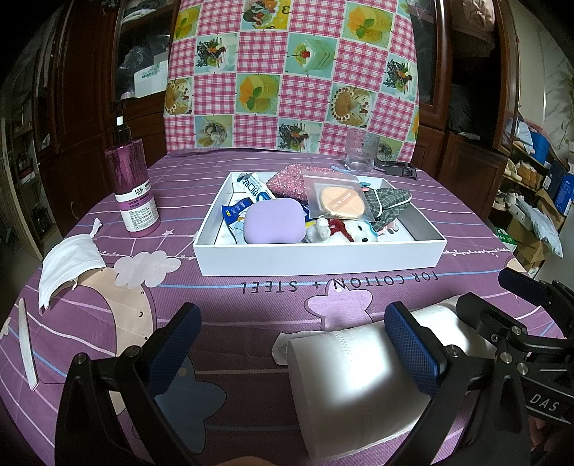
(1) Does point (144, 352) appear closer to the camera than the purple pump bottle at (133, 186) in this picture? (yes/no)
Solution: yes
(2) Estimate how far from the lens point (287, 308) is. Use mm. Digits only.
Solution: 184
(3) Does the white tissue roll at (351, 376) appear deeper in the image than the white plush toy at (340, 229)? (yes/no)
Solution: no
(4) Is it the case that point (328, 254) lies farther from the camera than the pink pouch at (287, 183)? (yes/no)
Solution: no
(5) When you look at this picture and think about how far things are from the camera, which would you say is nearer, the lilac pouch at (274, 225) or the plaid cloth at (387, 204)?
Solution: lilac pouch
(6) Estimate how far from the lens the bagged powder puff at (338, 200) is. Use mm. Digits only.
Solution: 233
